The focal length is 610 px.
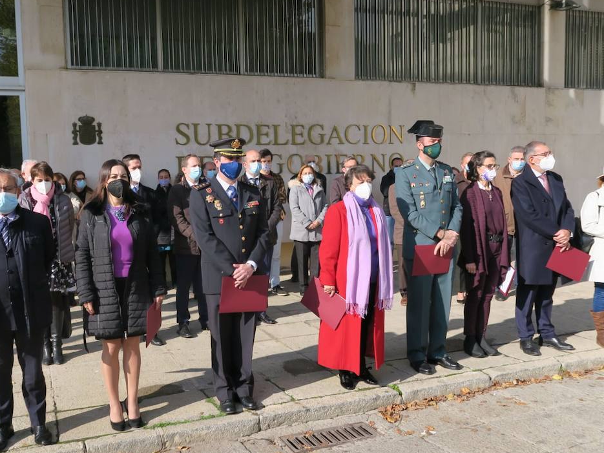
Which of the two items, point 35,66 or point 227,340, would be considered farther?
point 35,66

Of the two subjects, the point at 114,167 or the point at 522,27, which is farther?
the point at 522,27

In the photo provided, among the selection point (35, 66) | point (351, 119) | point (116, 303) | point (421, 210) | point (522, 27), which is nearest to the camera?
point (116, 303)

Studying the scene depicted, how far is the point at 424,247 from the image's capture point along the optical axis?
561 centimetres

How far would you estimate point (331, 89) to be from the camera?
11.2 meters

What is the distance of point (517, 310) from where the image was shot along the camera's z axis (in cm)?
661

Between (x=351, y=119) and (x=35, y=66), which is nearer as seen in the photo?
(x=35, y=66)

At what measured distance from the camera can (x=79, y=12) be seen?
954 cm

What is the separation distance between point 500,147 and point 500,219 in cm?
711

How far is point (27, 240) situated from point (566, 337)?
5.79 m

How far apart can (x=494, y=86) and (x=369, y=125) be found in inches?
122

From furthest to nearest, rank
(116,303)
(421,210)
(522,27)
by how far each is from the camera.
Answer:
(522,27), (421,210), (116,303)

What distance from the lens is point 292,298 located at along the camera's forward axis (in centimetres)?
893

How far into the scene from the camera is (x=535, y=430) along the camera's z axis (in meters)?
4.72

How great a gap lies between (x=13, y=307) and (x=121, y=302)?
0.73m

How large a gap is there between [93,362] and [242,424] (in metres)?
2.16

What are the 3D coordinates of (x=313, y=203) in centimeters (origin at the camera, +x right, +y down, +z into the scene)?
(15, -31, 853)

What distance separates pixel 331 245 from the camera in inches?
201

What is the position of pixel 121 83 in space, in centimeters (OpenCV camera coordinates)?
(-288, -228, 957)

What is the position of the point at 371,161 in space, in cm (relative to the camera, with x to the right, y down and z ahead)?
(129, -122, 1157)

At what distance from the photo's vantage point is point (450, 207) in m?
5.74

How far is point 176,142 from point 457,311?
16.9 feet

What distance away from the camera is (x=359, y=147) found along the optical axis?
11.4 meters
